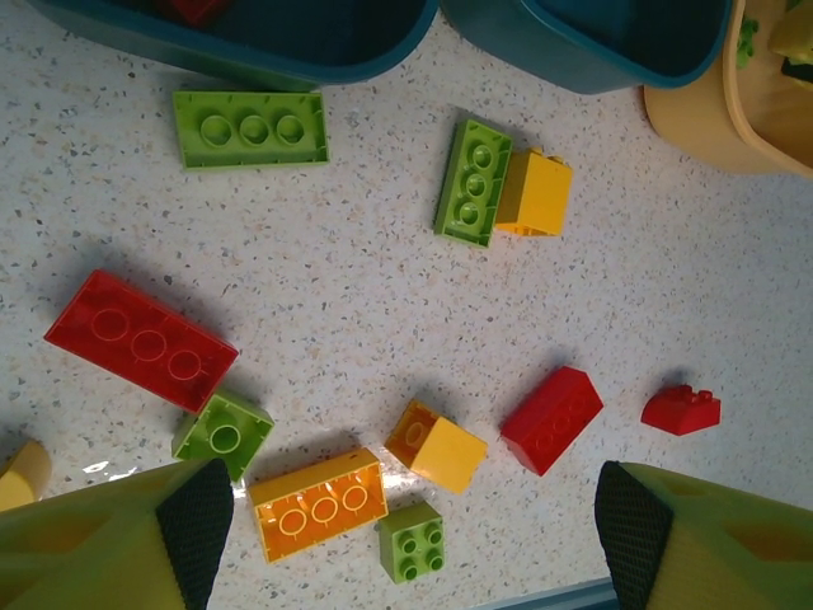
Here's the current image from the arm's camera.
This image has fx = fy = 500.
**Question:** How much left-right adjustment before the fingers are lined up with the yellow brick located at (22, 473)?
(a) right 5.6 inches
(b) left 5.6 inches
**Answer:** b

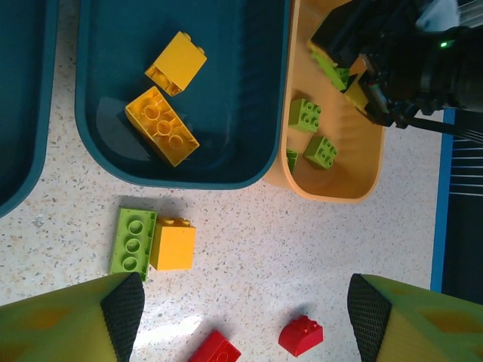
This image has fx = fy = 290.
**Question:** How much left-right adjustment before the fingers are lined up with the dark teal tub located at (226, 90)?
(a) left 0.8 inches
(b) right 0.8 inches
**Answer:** a

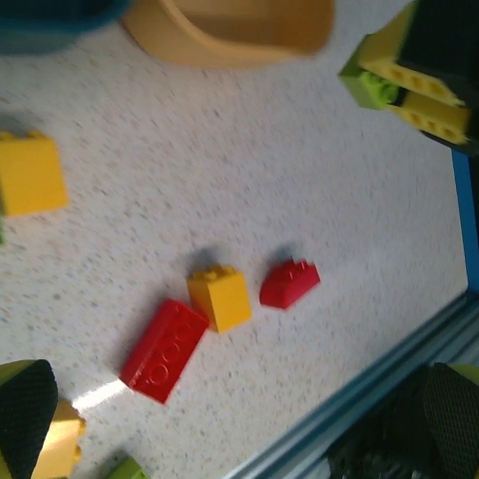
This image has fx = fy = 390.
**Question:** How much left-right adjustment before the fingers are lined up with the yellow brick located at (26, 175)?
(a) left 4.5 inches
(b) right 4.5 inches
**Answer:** a

